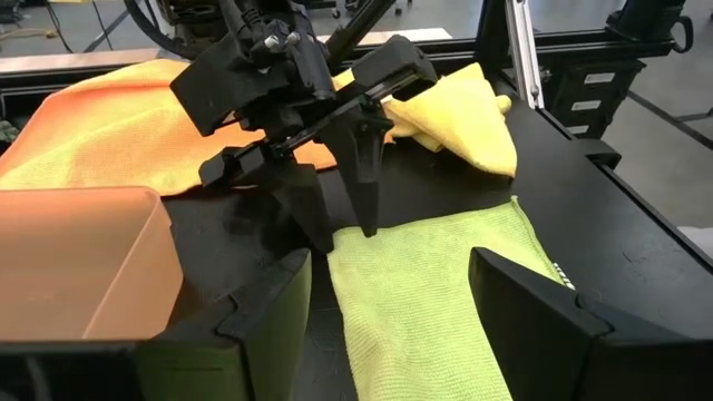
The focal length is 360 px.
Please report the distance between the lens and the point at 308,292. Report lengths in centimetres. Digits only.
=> 10.1
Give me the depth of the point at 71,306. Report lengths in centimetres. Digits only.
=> 22.8
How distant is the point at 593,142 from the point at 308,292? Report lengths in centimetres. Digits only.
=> 36.3
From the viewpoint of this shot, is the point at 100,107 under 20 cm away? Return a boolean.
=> False
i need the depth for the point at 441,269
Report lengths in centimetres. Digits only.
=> 24.0
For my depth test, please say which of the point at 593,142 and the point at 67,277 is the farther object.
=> point at 593,142
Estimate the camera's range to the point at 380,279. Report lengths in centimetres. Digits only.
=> 23.4
